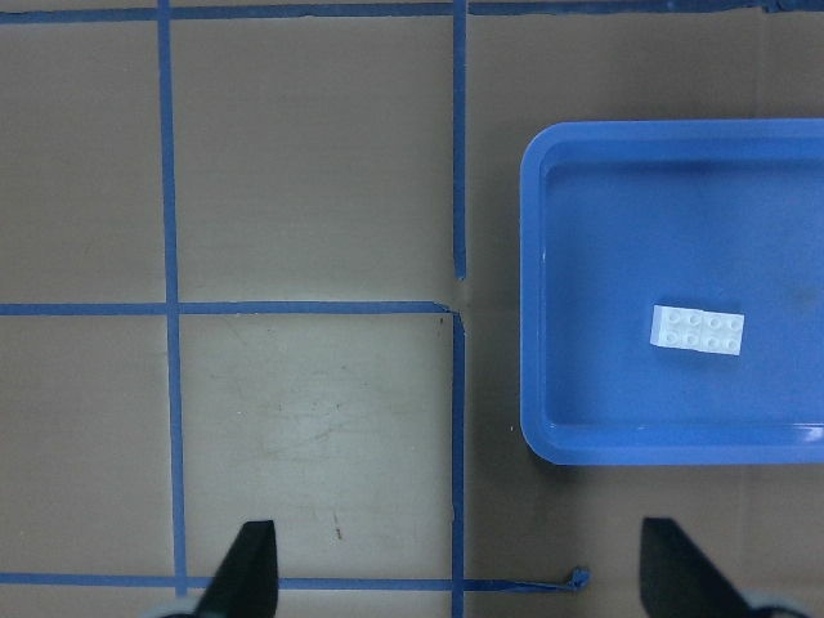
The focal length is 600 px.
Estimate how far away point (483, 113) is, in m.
0.486
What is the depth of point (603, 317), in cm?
49.3
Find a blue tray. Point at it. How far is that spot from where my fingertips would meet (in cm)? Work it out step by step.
Where the fingertips would meet: at (461, 525), depth ~ 16.0 cm
Blue tray: at (690, 213), depth ~ 48.5 cm
Forward = object depth - fingertip depth = 48.5 - 16.0 = 32.5 cm
Right of the fingertips ~ 21.1 cm
Down from the fingertips ~ -13.7 cm
Total distance = sqrt(forward**2 + right**2 + down**2) = sqrt(32.5**2 + 21.1**2 + (-13.7)**2) = 41.1 cm
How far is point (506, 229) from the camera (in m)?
0.492
